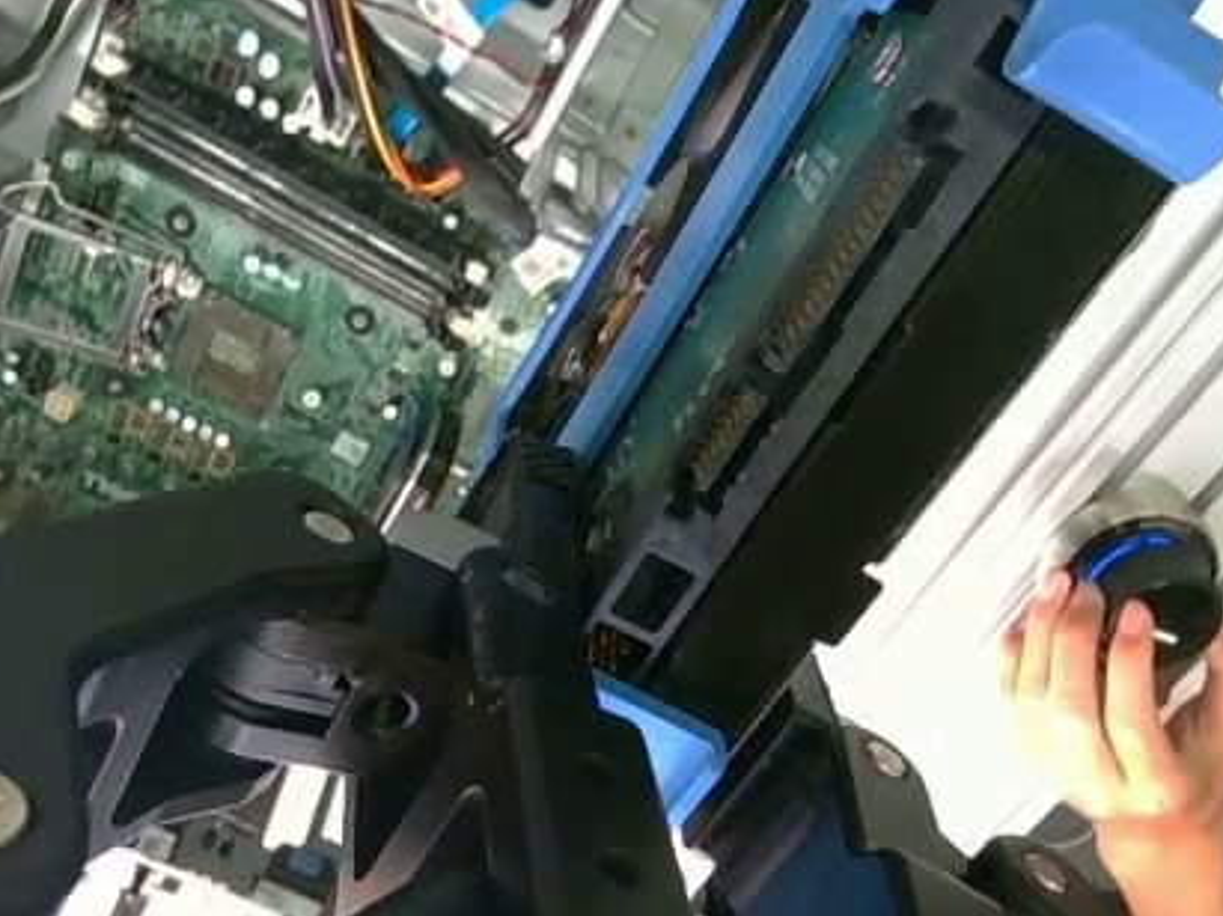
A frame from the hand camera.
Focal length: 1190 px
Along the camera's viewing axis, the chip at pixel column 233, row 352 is 0.467m out.
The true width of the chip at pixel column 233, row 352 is 0.041m.
